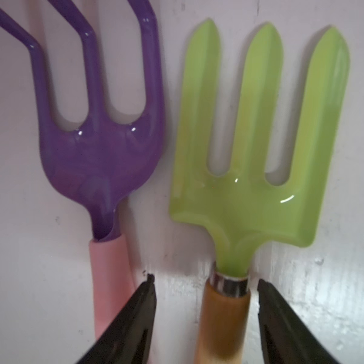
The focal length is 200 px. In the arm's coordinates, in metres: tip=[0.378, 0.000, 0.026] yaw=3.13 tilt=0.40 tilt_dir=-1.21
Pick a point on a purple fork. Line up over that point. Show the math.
Purple fork: pixel (101, 157)
Where the gripper would land: (204, 294)
Gap right in the image ≈ -0.053 m
Gap up in the image ≈ 0.059 m
Image right, in the arm's axes = (cos(yaw), sin(yaw)) = (cos(3.13), sin(3.13)) = (-1.000, 0.012)
Image up, in the arm's axes = (-sin(yaw), cos(yaw)) = (-0.012, -1.000)
Move = gap right × image right + gap up × image up = -0.053 × (-1.000, 0.012) + 0.059 × (-0.012, -1.000) = (0.052, -0.060) m
Goal = tip + move = (0.378, 0.000) + (0.052, -0.060) = (0.430, -0.060) m
Length of the move = √(0.052² + (-0.060)²) = 0.079 m
Lined up already (within 0.02 m)? 0.079 ≥ 0.02, so no
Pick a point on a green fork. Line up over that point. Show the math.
Green fork: pixel (252, 195)
Where the gripper would land: (204, 294)
Gap right in the image ≈ 0.022 m
Gap up in the image ≈ 0.043 m
Image right, in the arm's axes = (cos(yaw), sin(yaw)) = (cos(3.13), sin(3.13)) = (-1.000, 0.012)
Image up, in the arm's axes = (-sin(yaw), cos(yaw)) = (-0.012, -1.000)
Move = gap right × image right + gap up × image up = 0.022 × (-1.000, 0.012) + 0.043 × (-0.012, -1.000) = (-0.023, -0.043) m
Goal = tip + move = (0.378, 0.000) + (-0.023, -0.043) = (0.355, -0.043) m
Length of the move = √((-0.023)² + (-0.043)²) = 0.049 m
Lined up already (within 0.02 m)? 0.049 ≥ 0.02, so no
